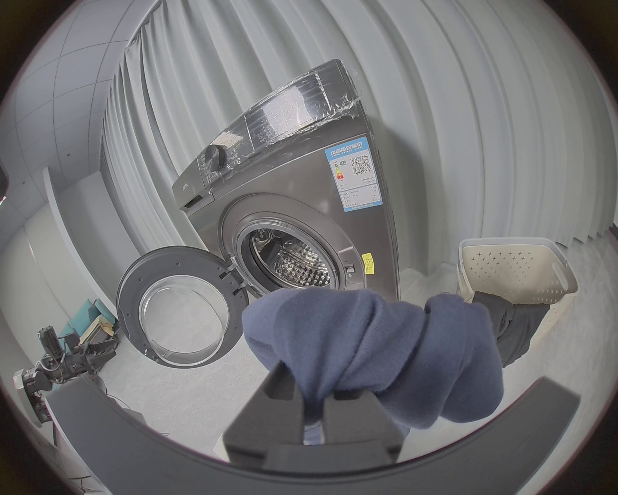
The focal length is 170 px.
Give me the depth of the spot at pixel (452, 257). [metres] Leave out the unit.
0.724
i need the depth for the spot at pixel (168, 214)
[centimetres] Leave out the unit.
107.7
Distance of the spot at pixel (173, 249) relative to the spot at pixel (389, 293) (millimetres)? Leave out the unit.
600
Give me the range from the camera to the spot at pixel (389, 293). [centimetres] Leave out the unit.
35.8
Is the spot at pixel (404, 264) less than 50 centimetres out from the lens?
no
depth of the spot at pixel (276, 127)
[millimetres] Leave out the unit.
234
